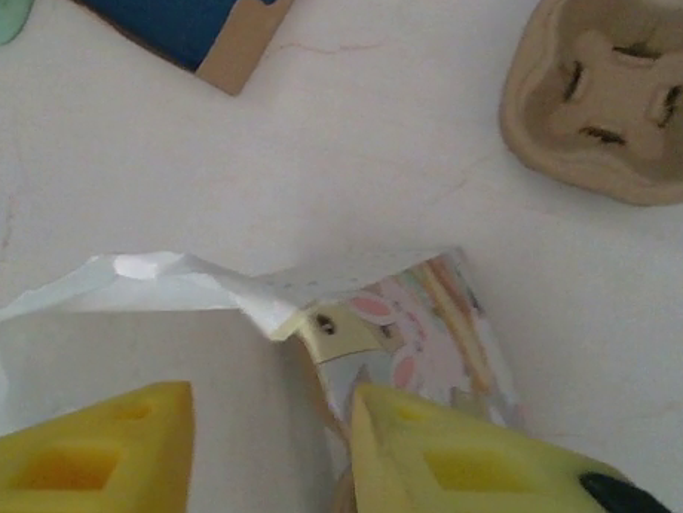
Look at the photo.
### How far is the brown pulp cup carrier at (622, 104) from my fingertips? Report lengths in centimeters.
29.0 centimeters

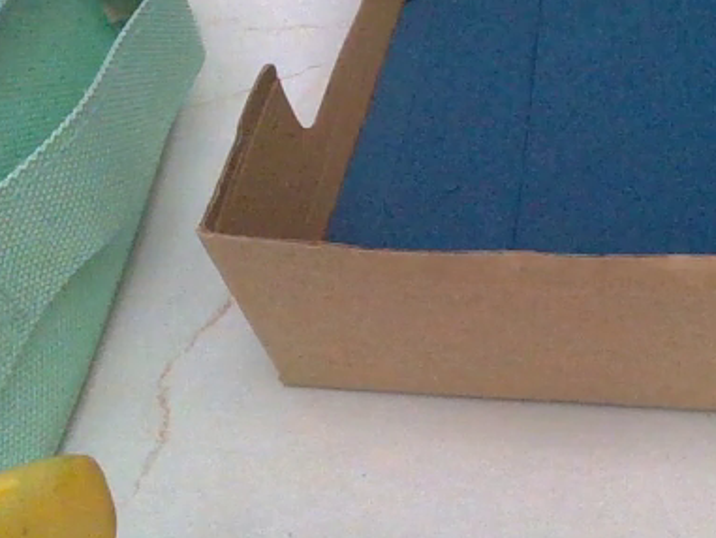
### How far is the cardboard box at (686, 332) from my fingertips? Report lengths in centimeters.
6.3 centimeters

